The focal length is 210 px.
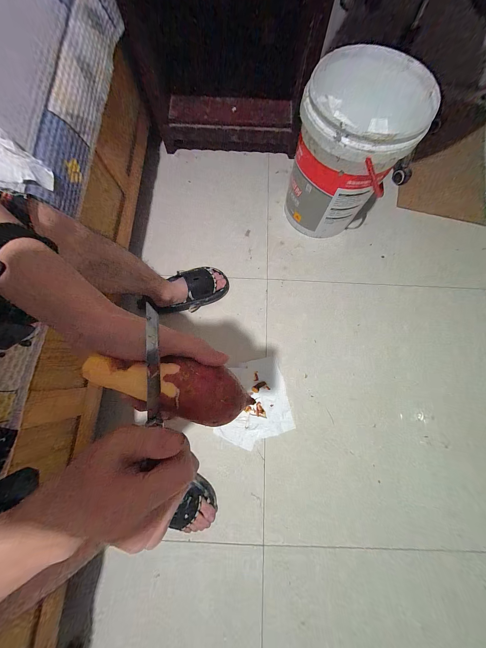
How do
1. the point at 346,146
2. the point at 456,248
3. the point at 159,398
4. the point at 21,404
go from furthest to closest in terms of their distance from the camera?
the point at 456,248 → the point at 346,146 → the point at 21,404 → the point at 159,398

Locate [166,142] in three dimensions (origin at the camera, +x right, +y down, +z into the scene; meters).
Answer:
(-0.327, -0.774, 0.907)

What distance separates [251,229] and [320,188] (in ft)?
0.936

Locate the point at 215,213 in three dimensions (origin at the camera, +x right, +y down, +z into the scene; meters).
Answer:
(-0.113, -0.459, 0.882)

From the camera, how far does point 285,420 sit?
667 millimetres

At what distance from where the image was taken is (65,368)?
18.85 inches

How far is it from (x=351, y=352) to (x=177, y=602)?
0.992 meters

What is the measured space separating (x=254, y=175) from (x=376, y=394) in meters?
0.983

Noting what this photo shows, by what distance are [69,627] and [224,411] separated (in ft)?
2.881

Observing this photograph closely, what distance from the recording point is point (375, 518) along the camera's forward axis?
625mm

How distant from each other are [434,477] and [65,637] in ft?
3.542

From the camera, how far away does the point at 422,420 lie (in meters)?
0.690

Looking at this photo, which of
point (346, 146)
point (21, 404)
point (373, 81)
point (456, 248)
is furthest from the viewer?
point (456, 248)

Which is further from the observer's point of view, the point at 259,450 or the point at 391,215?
the point at 391,215

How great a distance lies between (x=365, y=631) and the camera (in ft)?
1.999

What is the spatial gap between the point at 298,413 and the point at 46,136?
90.1cm

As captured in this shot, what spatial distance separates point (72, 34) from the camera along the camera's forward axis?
496mm

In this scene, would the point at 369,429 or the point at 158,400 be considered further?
the point at 369,429

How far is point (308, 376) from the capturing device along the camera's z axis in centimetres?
70.3

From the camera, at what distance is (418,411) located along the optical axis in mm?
697

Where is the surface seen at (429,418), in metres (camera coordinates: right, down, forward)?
(0.608, 0.308, 0.691)

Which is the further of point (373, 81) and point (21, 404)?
point (373, 81)

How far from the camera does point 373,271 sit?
0.798m
